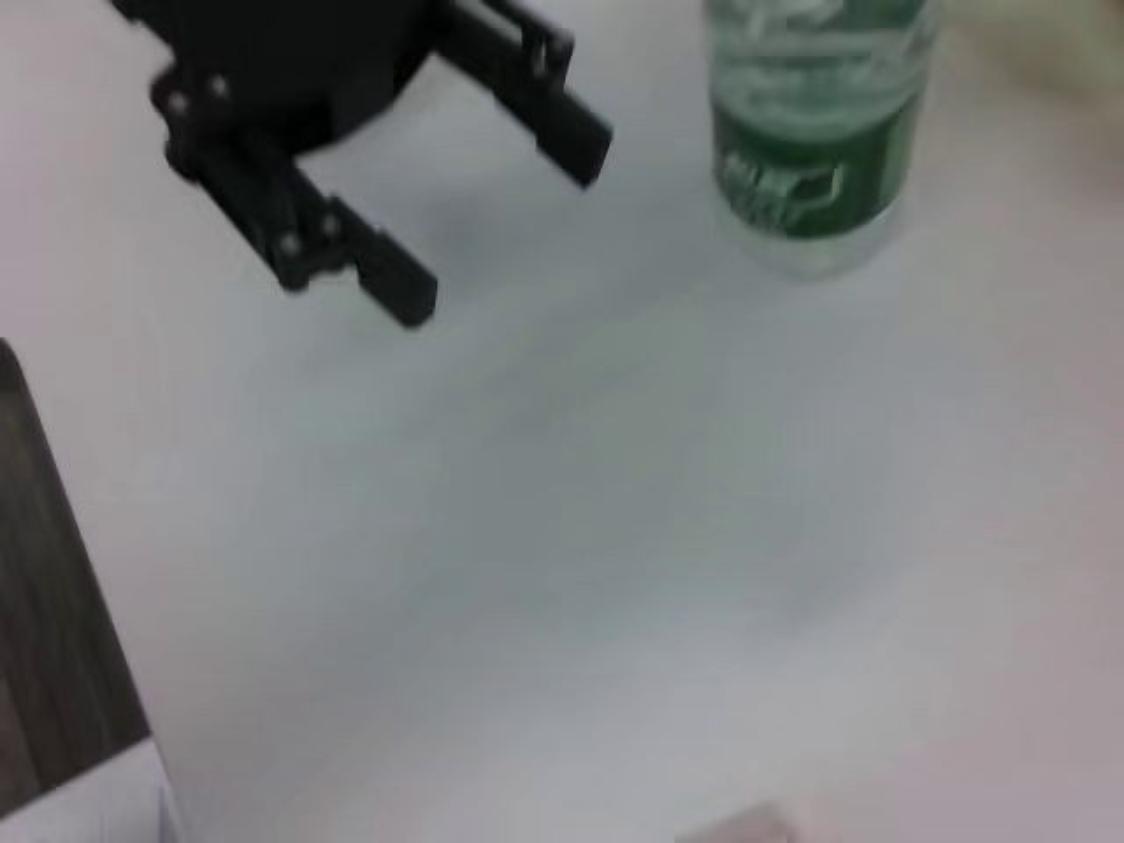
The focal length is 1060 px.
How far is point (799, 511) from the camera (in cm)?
33.2
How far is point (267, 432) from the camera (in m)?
0.374
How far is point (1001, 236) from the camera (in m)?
0.356
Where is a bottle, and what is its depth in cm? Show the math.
Position in the image: (817, 79)
Edge pixels: (715, 137), (912, 137)
Size in the image = 912 - 715 = 197 px
True size ≈ 5.5 cm
Depth = focal length × true size / size in the image = 1060 × 5.5 / 197 = 29.6 cm
